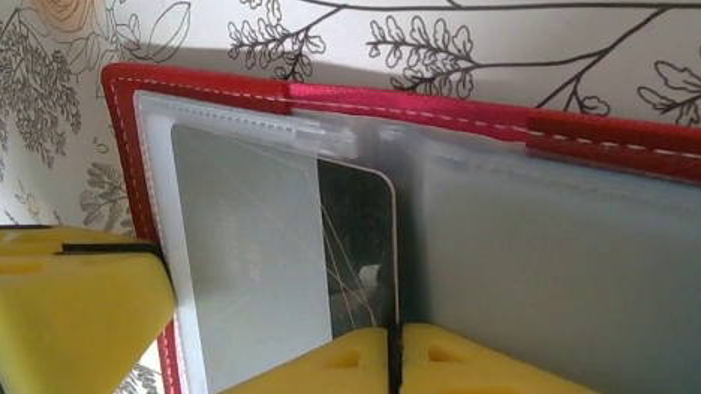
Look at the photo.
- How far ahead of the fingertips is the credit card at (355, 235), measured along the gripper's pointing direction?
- 0.006 metres.
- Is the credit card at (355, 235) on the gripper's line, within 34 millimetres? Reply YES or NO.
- YES.
